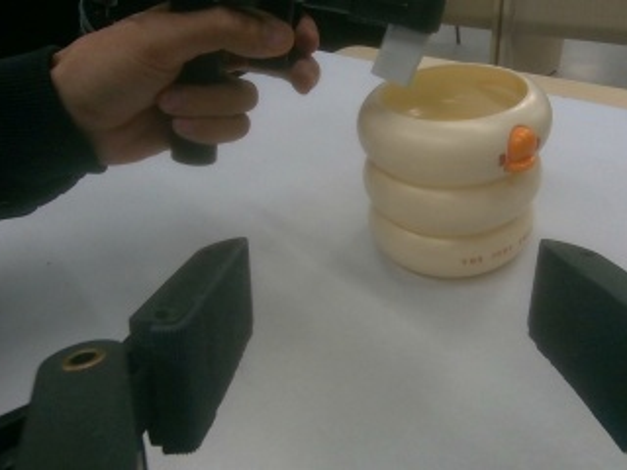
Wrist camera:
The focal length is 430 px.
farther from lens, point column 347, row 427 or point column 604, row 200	Point column 604, row 200
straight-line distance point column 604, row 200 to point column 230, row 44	265 millimeters
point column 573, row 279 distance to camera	80 millimeters
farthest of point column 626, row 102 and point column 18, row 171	Point column 626, row 102
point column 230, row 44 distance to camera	187 millimeters
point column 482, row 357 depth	210 millimeters
